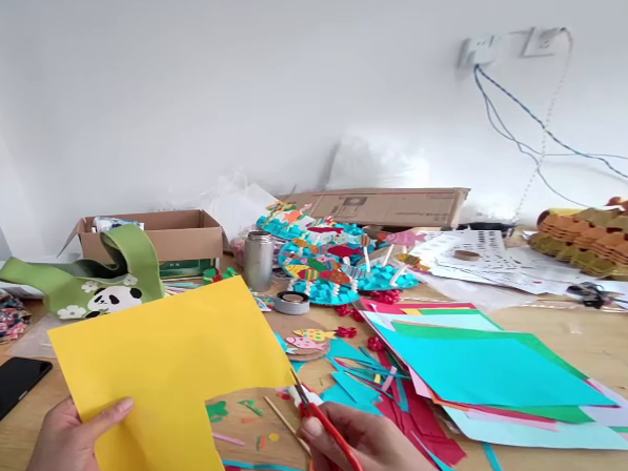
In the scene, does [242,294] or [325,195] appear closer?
[242,294]

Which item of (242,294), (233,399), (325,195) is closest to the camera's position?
(242,294)

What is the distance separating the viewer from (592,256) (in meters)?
1.049

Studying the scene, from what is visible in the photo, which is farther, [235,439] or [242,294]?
[235,439]

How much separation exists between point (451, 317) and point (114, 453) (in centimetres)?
63.0

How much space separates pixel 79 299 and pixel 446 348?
0.618 metres

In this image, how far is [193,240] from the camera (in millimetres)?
694

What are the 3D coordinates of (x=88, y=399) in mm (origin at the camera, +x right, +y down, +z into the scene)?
(-205, 208, 247)

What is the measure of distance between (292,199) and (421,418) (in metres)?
0.907

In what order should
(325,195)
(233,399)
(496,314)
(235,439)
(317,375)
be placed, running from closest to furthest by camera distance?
1. (235,439)
2. (233,399)
3. (317,375)
4. (496,314)
5. (325,195)

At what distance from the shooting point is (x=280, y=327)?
594 mm

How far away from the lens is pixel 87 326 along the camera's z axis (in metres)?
0.269

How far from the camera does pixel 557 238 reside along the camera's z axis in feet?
3.811

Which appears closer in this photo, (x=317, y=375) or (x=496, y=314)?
(x=317, y=375)

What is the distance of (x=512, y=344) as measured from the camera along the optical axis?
651mm

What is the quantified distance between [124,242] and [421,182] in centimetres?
89.2

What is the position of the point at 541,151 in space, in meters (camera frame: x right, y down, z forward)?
(0.596, -0.306, 1.263)

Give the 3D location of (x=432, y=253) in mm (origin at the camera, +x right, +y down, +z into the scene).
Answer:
(295, 70, 1068)

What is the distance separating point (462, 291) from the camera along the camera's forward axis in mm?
862

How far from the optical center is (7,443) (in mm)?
266

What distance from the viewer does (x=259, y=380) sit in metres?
0.290

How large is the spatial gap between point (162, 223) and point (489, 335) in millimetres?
751

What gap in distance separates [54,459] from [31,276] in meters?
0.349
